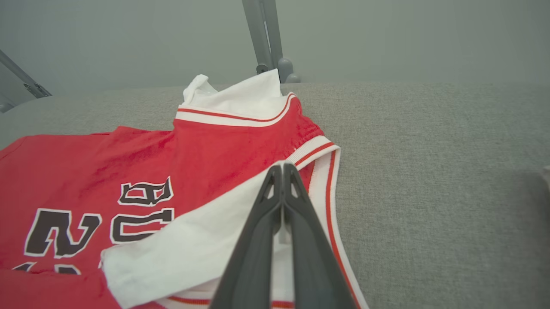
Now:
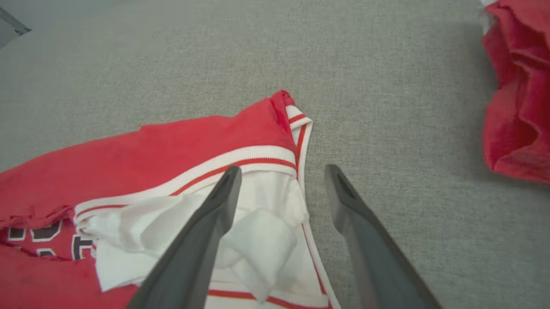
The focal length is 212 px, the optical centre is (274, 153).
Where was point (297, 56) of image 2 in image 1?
[351, 199]
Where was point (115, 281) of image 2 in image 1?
out of view
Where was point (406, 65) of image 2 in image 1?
[478, 226]
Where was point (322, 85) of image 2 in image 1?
[387, 246]
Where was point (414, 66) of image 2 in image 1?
[486, 228]
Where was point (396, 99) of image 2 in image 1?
[477, 275]
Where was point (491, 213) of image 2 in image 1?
out of view
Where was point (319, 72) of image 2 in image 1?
[380, 226]
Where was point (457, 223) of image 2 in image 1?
out of view
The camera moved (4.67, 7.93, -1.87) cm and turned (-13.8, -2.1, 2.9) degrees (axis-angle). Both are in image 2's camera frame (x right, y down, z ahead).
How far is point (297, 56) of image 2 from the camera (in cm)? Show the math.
In image 1: (351, 199)
Lens distortion: small
With the camera's turn undone = (351, 199) rotated by (13.8, 2.1, -2.9) degrees = (359, 143)
Parallax in y = 143 − 56 = 87 px
Pixels from centre = 143 − 153 = -10 px
Depth = (focal length × move down − pixels from centre × move ahead) / parallax = (212 × 7.93 − (-10) × (-1.87)) / 87 = (1681.16 − 18.7) / 87 = 1662.46 / 87 = 19.1 cm
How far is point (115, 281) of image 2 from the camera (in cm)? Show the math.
In image 1: out of view, so can't triangulate
Depth ≈ 13.4 cm
